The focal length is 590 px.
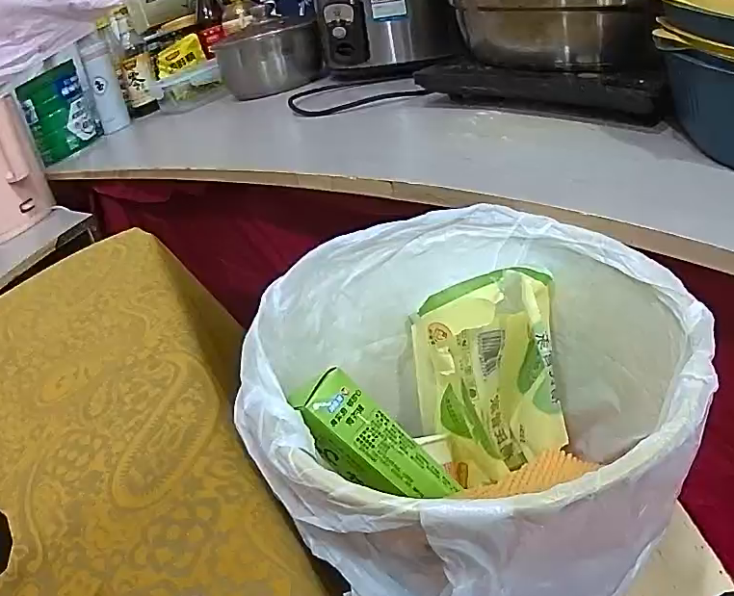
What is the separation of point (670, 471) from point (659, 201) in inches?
9.00

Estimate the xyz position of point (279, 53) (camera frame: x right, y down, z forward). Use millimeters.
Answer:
(-152, -407, 921)

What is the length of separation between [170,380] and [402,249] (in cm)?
17.8

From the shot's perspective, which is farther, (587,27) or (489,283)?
(587,27)

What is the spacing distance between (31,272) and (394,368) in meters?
0.661

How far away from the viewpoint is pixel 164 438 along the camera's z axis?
321 mm

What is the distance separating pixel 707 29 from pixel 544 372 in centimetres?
30.4

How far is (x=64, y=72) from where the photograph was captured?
1004 millimetres

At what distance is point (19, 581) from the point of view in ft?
0.838

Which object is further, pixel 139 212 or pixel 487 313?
pixel 139 212

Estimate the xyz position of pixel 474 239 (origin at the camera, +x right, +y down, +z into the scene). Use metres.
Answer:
(0.074, -0.043, 0.417)

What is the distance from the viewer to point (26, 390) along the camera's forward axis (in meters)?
0.416

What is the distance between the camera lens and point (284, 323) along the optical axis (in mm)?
353

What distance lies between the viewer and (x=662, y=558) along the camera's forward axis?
1.392ft

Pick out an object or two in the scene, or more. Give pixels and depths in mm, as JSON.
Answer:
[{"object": "yellow-green wrapper", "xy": [493, 371], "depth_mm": 362}, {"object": "curved counter", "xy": [556, 159], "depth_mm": 481}, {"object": "green carton", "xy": [368, 443], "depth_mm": 289}, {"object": "white bag", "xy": [537, 563], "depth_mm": 230}]

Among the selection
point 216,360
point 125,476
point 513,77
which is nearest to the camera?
point 125,476

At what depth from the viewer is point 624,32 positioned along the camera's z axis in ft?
1.779

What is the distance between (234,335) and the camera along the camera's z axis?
73.5 centimetres
